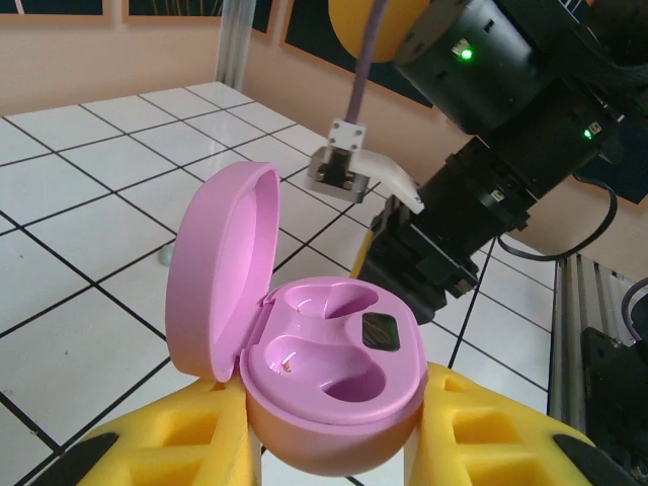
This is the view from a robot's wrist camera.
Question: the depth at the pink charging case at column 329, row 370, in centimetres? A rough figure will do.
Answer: 9

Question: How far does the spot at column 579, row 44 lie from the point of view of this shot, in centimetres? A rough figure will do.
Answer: 19

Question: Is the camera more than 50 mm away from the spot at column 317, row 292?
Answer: yes

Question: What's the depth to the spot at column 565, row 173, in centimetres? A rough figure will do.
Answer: 23

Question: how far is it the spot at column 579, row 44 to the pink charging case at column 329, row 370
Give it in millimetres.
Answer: 201

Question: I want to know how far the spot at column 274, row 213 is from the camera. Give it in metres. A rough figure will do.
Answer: 0.11

